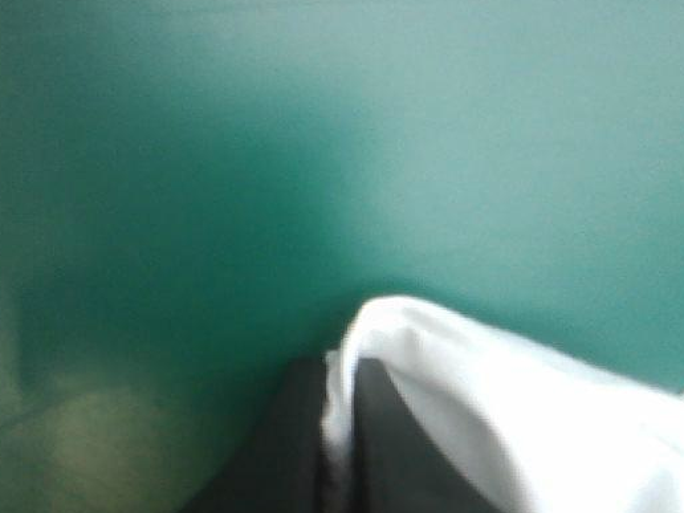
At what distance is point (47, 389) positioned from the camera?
0.115 metres

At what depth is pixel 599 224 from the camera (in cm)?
11.5

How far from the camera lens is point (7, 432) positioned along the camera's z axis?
11.7cm

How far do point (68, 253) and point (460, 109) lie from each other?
0.070 meters

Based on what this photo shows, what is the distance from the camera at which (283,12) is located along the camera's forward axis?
10.4 centimetres

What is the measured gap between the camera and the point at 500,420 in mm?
117

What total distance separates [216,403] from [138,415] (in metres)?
0.014

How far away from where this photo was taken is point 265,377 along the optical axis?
11.7 centimetres

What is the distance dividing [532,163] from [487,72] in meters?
0.017

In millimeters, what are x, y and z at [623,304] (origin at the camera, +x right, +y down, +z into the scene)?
(50, 8, 118)

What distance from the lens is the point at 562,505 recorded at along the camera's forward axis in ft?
0.403

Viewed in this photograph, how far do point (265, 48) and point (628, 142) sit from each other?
0.207 ft

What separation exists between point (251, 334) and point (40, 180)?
0.043 m

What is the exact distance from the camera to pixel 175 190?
0.110 meters

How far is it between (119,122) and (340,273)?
0.146 feet

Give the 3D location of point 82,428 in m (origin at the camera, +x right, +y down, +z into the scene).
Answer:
(-0.046, 0.030, 0.117)

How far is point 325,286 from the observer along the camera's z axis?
11.5 cm

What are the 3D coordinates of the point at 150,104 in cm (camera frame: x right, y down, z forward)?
(-3.1, -2.5, 10.6)
